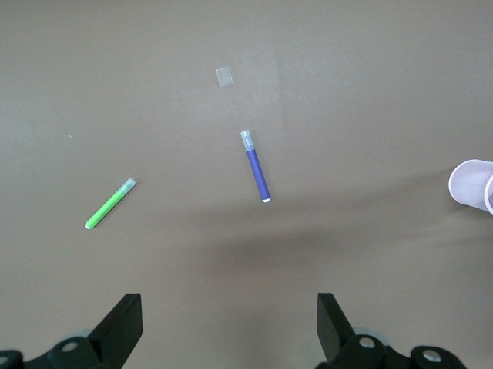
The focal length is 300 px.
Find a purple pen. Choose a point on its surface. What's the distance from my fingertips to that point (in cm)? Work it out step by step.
Where the fingertips would meet: at (230, 300), depth ~ 16.4 cm
Purple pen: at (245, 134), depth ~ 52.2 cm
Ahead = object depth - fingertip depth = 52.2 - 16.4 = 35.8 cm
Right of the fingertips ~ 0.4 cm
Down from the fingertips ~ -15.5 cm
Distance = sqrt(ahead**2 + right**2 + down**2) = sqrt(35.8**2 + 0.4**2 + (-15.5)**2) = 39.0 cm
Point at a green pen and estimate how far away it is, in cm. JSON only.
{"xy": [119, 195], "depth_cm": 55.0}
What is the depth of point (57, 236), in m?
0.58
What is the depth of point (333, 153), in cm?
52.5
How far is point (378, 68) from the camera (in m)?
0.50
